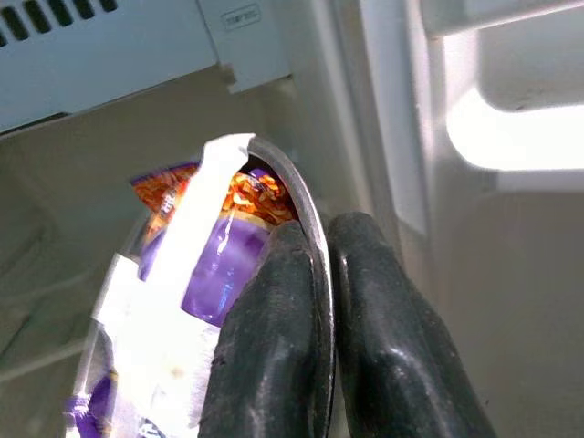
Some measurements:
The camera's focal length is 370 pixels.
point (245, 154) depth from viewpoint ... 13 cm
point (339, 110) z distance from camera ... 23 cm
point (244, 312) observed depth ... 6 cm
camera proximity point (373, 55) vs point (122, 409) ... point (122, 409)
dist point (122, 409) to point (366, 192) ... 18 cm
